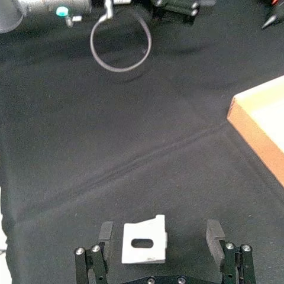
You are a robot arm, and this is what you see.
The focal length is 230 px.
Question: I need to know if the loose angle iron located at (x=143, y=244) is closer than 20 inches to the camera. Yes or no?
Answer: Yes.

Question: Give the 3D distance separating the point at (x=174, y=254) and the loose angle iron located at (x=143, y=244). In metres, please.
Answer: 0.031 metres.

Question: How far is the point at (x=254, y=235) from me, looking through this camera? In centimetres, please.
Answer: 22.2 centimetres.

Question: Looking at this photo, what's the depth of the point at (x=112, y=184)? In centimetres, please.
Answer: 26.1 centimetres.

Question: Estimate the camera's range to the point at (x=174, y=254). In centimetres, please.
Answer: 21.9 centimetres.

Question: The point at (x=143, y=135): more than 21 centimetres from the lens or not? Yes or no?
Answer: Yes.

